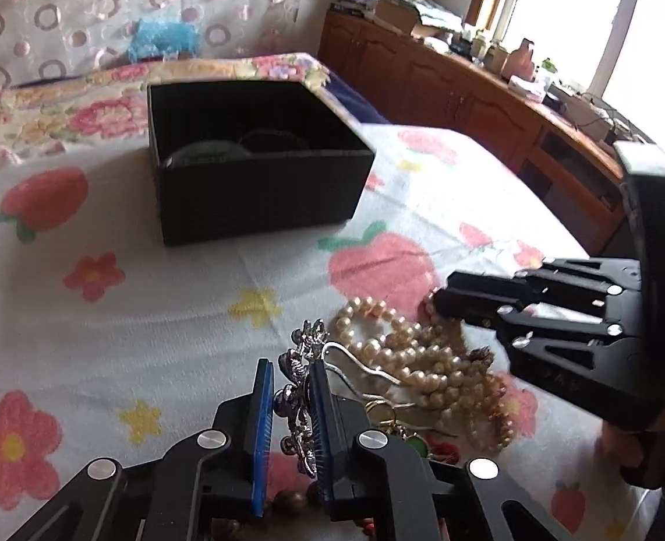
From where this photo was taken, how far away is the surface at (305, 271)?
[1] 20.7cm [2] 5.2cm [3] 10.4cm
1

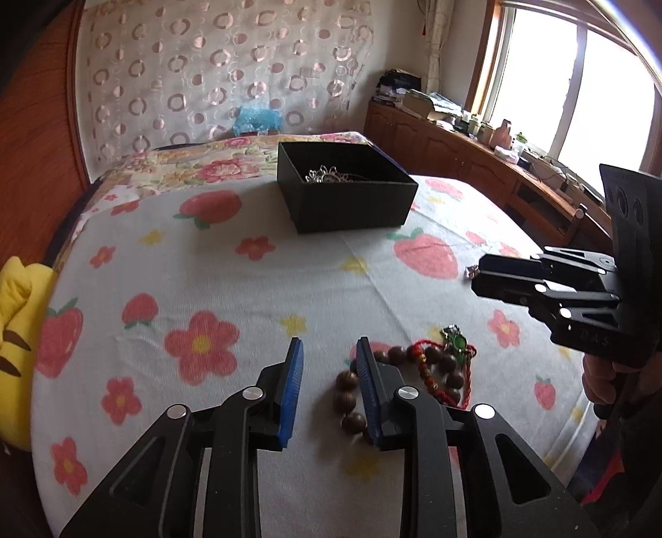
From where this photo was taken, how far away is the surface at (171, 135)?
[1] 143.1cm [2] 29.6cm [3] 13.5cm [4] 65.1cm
1

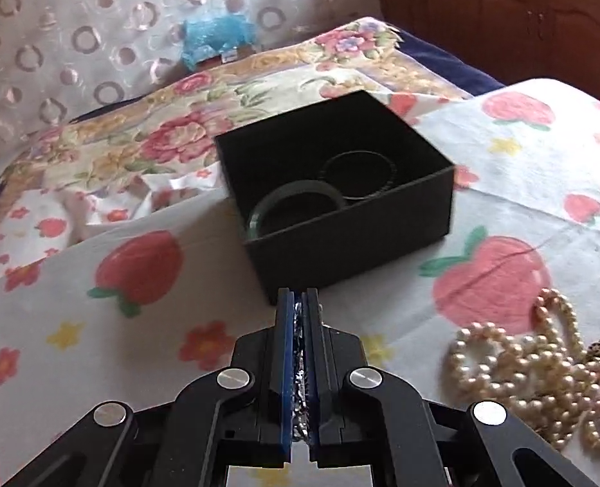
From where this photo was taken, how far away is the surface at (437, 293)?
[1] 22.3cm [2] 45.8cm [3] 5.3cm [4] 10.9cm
1

